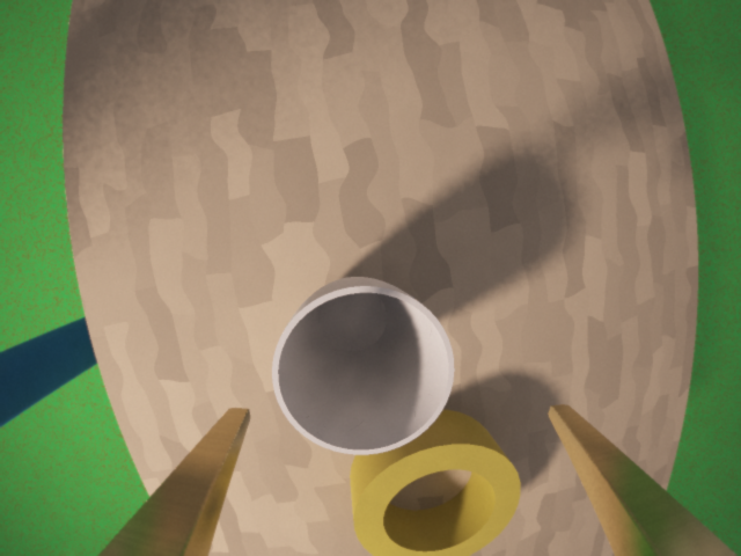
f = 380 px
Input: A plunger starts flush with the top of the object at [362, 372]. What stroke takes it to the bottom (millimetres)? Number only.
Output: 97
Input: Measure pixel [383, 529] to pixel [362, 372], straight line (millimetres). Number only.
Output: 110
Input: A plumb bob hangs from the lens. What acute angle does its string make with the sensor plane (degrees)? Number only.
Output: 81
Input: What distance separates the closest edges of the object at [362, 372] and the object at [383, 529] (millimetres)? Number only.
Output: 47
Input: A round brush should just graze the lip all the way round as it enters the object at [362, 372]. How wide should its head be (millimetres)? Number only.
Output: 66
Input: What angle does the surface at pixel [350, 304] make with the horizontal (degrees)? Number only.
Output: 0
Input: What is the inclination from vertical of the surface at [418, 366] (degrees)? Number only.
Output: 5
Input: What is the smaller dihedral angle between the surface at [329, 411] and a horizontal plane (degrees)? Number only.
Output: 86
